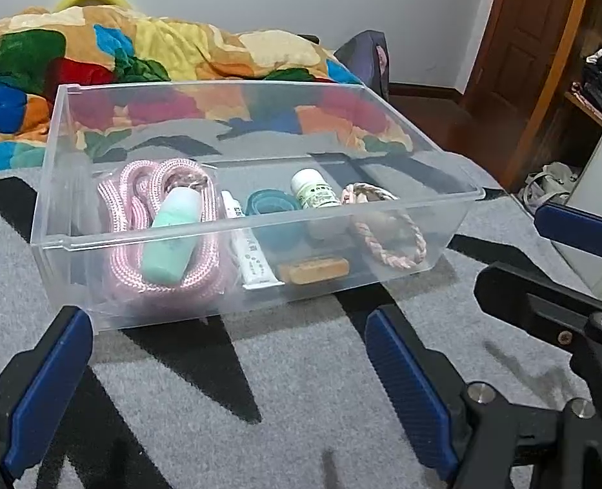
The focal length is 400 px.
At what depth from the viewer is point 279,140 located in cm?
33.4

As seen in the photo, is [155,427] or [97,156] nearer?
[155,427]

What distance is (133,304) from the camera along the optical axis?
0.178 meters

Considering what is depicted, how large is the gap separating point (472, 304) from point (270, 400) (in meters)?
0.164

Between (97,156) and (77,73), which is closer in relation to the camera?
(97,156)

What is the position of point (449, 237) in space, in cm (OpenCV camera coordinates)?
(10.3, -0.3, 26.2)

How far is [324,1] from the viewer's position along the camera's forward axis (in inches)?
64.69

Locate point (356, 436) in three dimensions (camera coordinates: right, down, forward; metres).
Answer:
(0.031, 0.097, 0.183)

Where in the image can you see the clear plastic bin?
[248,240]

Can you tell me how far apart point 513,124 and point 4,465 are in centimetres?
244.0

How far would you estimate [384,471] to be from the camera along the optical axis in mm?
171

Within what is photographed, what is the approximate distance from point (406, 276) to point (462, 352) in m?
0.069

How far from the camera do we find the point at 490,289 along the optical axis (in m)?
0.126

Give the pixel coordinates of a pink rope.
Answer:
[133, 233]

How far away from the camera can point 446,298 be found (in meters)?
0.268

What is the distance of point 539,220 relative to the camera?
0.607 feet

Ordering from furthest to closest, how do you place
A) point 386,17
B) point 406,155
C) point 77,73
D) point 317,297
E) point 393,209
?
point 386,17 → point 77,73 → point 406,155 → point 317,297 → point 393,209

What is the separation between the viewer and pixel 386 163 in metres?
0.324

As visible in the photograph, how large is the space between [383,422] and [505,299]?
104 millimetres
